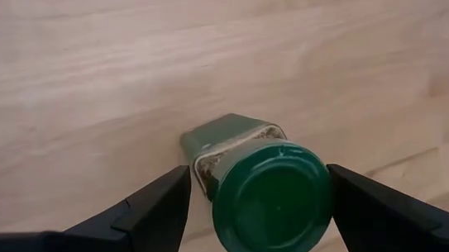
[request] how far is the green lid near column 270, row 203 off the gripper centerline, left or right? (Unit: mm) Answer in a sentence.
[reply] The side offset from the fingertips to the green lid near column 270, row 203 works out to 3 mm to the right.
